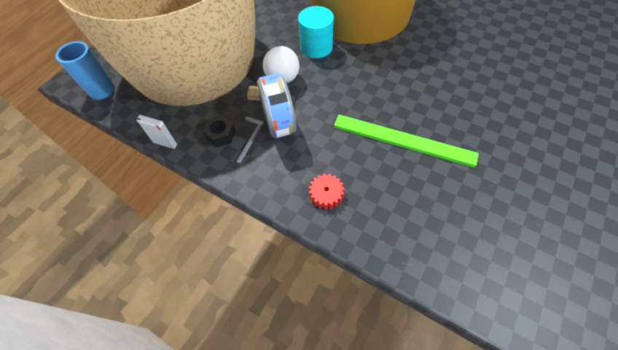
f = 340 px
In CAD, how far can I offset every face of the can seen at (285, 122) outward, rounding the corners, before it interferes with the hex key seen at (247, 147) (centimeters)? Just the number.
0.5
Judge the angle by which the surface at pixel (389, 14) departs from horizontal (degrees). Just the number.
87
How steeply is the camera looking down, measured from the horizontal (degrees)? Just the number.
60
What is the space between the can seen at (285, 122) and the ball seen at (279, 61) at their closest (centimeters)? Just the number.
2.4
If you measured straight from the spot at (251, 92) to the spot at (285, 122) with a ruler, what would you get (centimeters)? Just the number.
12.1
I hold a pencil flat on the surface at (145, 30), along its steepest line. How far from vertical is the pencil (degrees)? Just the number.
1
